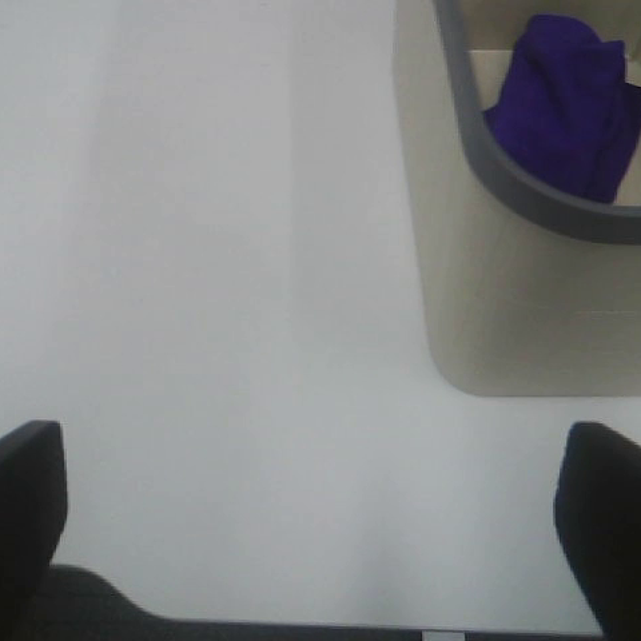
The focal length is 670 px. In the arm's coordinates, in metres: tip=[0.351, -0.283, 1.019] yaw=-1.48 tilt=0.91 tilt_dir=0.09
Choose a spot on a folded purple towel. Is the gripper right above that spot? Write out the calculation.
Folded purple towel: at (568, 102)
Going straight down, the gripper lands at: (304, 628)
Gap right in the image ≈ 0.180 m
Gap up in the image ≈ 0.315 m
Image right, in the arm's axes = (cos(yaw), sin(yaw)) = (cos(-1.48), sin(-1.48)) = (0.091, -0.996)
Image up, in the arm's axes = (-sin(yaw), cos(yaw)) = (0.996, 0.091)
Move = gap right * image right + gap up * image up = 0.180 * (0.091, -0.996) + 0.315 * (0.996, 0.091) = (0.330, -0.151) m
Target = tip + move = (0.351, -0.283) + (0.330, -0.151) = (0.681, -0.434) m
Length of the move = sqrt(0.330^2 + (-0.151)^2) = 0.363 m
Lined up (within 0.02 m)? 0.363 >= 0.02, so no
